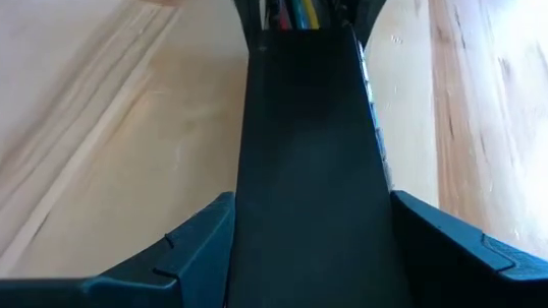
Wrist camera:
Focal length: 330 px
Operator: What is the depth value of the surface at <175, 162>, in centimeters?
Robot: Around 17.2 centimeters.
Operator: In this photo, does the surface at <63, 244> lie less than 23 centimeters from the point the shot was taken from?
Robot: Yes.
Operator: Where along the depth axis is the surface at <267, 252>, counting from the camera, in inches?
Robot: Around 3.4 inches.
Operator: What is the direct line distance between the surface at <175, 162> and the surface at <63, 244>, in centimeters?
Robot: Around 6.0 centimeters.
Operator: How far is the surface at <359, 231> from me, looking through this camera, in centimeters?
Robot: Around 9.0 centimeters.
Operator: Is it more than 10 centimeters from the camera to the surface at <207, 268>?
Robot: No.
